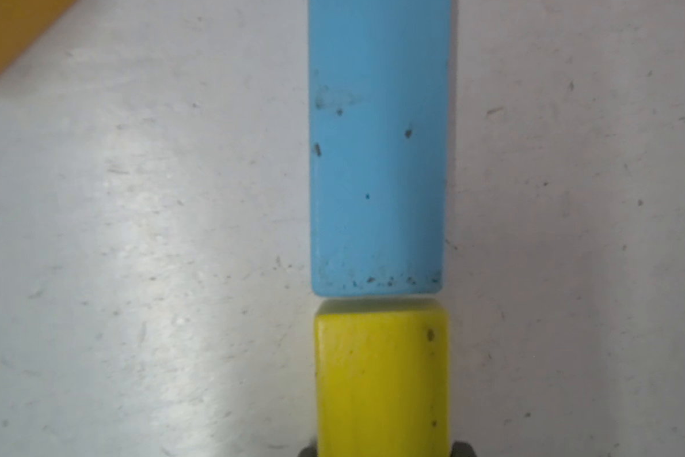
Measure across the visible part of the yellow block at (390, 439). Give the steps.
Real size ≈ 2.7 cm
Edge pixels: (317, 440), (449, 439)
Apparent size = √((449 − 317)² + (440 − 439)²) = 132 px
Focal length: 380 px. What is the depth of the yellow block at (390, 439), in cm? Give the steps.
Depth = focal length × real size ÷ apparent size = 380 × 2.7 ÷ 132 = 7.8 cm
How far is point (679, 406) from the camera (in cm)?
11.3
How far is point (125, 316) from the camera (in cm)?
8.6
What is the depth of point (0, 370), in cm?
8.3
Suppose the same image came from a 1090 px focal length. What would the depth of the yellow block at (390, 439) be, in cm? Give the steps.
Depth = focal length × real size ÷ apparent size = 1090 × 2.7 ÷ 132 = 22.3 cm
